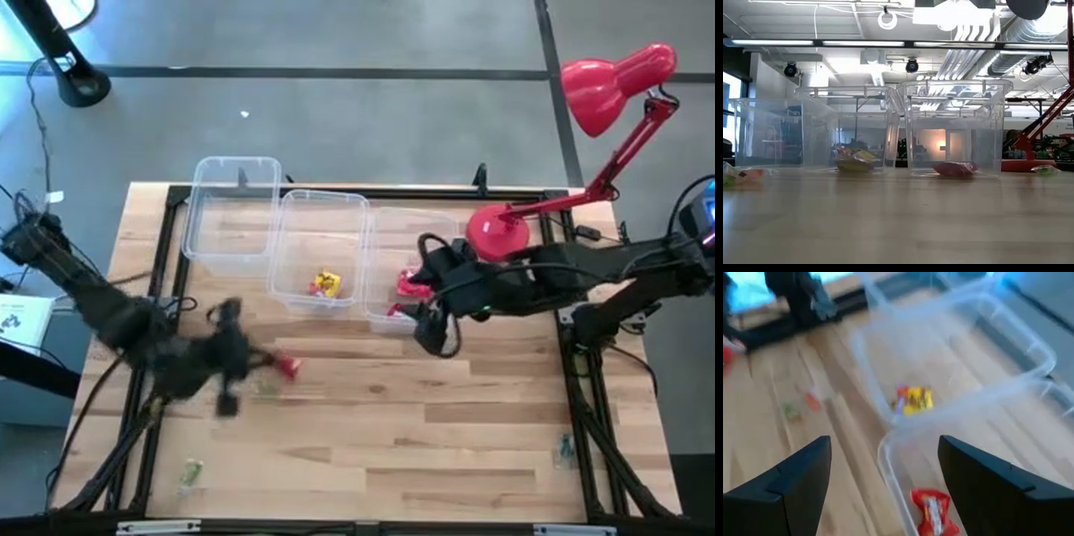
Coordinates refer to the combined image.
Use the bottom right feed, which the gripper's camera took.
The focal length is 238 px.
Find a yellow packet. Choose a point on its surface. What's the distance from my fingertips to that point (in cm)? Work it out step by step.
Where the fingertips would meet: at (887, 445), depth ≈ 10.9 cm
Yellow packet: at (915, 397), depth ≈ 43.9 cm
Ahead = object depth − fingertip depth = 43.9 − 10.9 = 33.0 cm
Right of the fingertips ≈ 8.3 cm
Down from the fingertips ≈ -3.1 cm
Total distance = √(ahead² + right² + down²) = √(33.0² + 8.3² + (-3.1)²) = 34.2 cm
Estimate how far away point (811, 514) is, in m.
0.078
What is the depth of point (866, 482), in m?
0.409
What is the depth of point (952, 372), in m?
0.512
